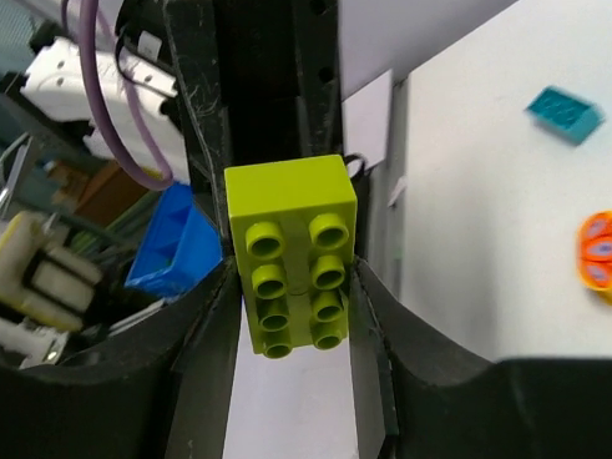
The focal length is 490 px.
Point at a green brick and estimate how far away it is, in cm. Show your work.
Position in the image: (294, 206)
Endpoints: (238, 264), (353, 250)
Size in the image = √((353 − 238)² + (264 − 250)²) = 116 px
Real size ≈ 3.0 cm
Depth = focal length × real size ÷ size in the image = 490 × 3.0 ÷ 116 = 12.7 cm
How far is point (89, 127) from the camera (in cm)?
50.0
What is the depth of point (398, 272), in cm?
53.6
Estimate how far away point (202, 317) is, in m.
0.095
